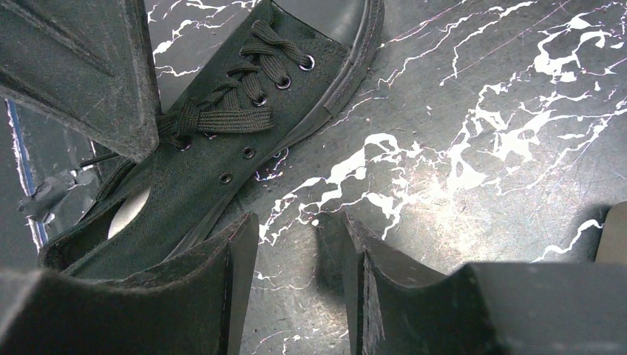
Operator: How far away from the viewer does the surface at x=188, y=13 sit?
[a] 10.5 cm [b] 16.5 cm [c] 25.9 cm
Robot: c
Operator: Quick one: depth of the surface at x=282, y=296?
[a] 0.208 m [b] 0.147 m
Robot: a
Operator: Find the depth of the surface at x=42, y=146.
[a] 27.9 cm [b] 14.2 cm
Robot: a
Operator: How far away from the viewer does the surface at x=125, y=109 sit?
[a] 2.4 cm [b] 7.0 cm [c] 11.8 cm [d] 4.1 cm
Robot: c
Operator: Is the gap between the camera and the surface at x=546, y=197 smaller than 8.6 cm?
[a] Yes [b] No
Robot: b
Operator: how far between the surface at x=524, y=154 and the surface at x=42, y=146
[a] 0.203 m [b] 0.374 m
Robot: b
